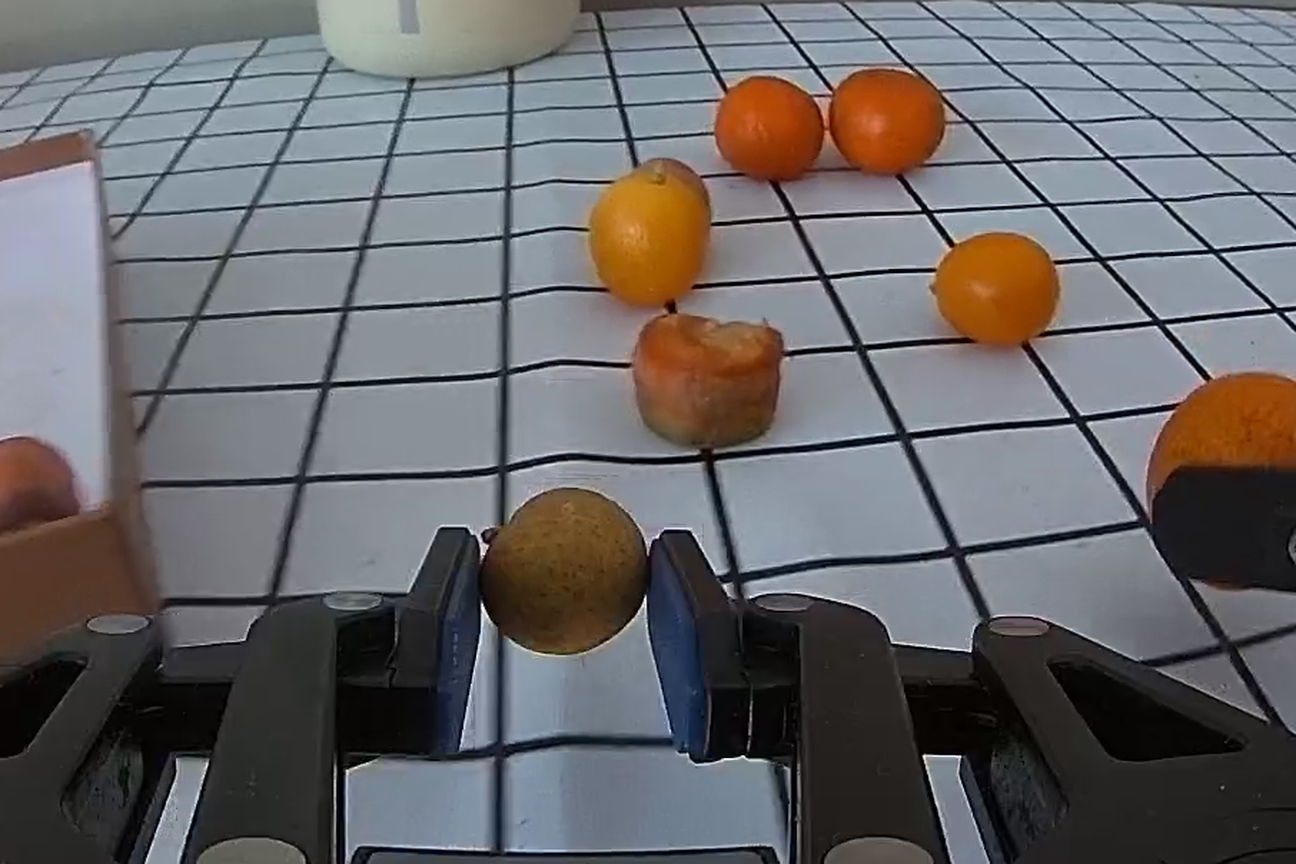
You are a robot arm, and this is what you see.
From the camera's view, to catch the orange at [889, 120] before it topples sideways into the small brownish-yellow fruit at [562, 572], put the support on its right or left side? left
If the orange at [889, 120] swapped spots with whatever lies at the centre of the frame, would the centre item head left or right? right
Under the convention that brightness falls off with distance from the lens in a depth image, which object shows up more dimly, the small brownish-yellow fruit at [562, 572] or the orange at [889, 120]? the orange
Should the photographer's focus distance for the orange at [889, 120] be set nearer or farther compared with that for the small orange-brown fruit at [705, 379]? farther
